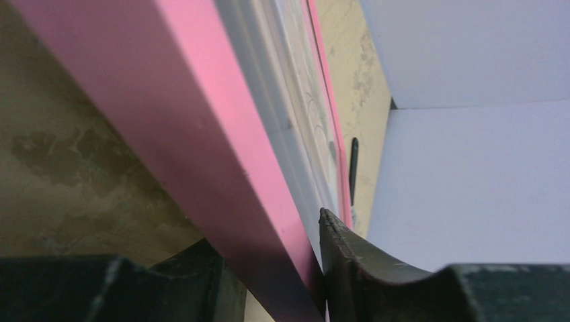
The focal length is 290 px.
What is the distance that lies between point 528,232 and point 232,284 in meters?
0.69

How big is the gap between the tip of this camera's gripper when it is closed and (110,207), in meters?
0.13

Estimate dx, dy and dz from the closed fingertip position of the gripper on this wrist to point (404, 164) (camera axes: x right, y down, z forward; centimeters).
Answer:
(30.1, -2.9, 61.7)

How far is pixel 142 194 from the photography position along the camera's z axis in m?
0.21

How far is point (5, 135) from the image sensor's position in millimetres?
150

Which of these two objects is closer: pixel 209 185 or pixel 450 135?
pixel 209 185

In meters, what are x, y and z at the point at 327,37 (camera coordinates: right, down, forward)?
(0.059, -0.203, 0.461)

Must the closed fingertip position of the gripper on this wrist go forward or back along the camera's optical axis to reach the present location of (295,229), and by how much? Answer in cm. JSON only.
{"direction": "back", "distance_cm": 5.6}

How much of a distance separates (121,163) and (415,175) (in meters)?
0.69

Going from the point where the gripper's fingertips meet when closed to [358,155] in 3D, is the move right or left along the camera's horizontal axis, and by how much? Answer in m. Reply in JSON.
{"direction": "right", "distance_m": 0.140}

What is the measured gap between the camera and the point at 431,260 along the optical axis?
62.6 cm

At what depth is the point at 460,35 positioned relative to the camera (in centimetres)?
59.0

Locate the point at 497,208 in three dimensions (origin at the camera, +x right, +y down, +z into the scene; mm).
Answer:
(440, 94, 615)

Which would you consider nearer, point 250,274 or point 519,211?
point 250,274

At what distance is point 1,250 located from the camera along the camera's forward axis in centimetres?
15.1

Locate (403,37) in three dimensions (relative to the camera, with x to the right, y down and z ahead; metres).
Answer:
(0.246, -0.279, 0.631)

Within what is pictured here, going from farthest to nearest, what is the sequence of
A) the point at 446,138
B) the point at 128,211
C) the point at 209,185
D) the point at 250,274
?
the point at 446,138, the point at 128,211, the point at 250,274, the point at 209,185

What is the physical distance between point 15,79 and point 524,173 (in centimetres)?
80.6

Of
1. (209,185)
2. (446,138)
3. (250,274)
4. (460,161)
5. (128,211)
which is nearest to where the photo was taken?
(209,185)

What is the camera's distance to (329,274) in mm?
109

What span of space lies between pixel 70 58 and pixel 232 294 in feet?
0.23

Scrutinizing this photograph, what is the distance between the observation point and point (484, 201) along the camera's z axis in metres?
0.63

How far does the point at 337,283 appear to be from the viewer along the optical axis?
9.2 centimetres

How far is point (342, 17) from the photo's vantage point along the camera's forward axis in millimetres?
506

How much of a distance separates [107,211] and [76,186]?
2.6 centimetres

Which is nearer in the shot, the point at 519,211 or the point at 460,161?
the point at 519,211

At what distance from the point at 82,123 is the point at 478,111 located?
839mm
